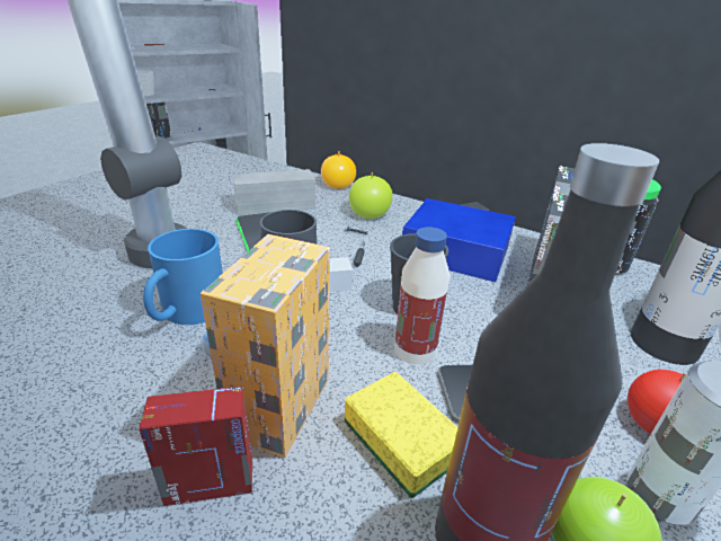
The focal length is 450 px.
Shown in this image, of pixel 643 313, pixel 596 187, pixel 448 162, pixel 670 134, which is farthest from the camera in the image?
pixel 448 162

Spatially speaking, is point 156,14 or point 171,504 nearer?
point 171,504

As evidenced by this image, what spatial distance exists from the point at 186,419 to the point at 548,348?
9.59 inches

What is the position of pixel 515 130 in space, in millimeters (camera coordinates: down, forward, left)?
(-338, 1093, -373)

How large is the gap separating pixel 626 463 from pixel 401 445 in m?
0.212

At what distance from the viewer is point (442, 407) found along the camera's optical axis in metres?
0.458

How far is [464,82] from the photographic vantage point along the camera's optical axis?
110.6 cm

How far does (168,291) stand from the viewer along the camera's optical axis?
0.524m

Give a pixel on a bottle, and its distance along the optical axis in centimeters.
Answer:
(546, 366), 22.0 centimeters

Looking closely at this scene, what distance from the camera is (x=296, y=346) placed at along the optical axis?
14.55 inches

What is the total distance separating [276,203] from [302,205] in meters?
0.048

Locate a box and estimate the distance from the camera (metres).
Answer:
(273, 335), 0.327 metres

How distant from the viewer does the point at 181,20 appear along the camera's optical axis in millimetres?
2113

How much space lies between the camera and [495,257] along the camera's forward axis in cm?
64.0

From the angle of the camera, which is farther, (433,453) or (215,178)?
(215,178)

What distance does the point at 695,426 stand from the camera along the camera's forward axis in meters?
0.319

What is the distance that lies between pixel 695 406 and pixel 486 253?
1.154 feet

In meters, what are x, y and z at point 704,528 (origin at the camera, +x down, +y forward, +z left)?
(0.207, 0.364, -0.276)

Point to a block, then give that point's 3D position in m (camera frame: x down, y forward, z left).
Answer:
(274,192), at (-0.139, 0.806, 0.153)

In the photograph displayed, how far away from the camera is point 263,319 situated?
1.058 feet
